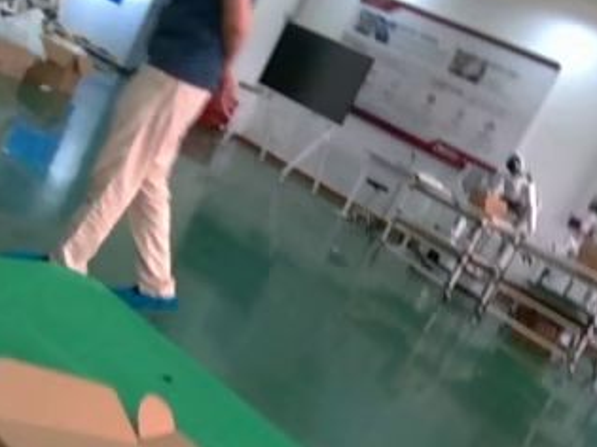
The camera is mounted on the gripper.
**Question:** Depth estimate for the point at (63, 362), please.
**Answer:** It's roughly 716 mm from the lens.

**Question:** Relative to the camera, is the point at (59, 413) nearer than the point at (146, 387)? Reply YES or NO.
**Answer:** YES

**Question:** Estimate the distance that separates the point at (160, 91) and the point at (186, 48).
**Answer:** It comes to 164 mm.

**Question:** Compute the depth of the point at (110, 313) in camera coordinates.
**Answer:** 863 mm or so.

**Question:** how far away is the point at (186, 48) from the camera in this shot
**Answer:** About 2478 mm.

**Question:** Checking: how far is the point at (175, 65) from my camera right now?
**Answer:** Estimated at 2486 mm.

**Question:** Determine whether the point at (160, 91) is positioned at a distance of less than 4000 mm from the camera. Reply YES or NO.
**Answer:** YES

